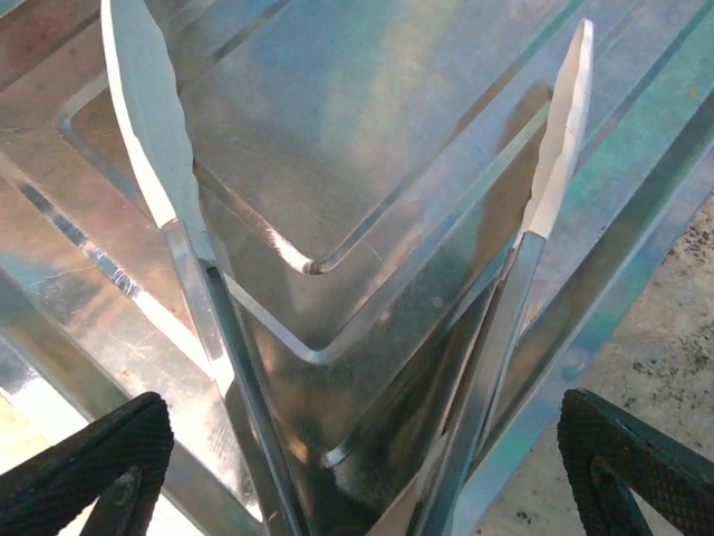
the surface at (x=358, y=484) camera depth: 137 millimeters
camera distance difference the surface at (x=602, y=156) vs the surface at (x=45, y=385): 39 millimeters
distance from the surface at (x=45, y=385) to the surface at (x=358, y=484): 101 millimeters
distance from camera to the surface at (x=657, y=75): 182 millimeters
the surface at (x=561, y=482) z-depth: 144 millimeters
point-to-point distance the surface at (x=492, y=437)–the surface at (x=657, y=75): 164 millimeters
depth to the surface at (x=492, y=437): 143 millimeters
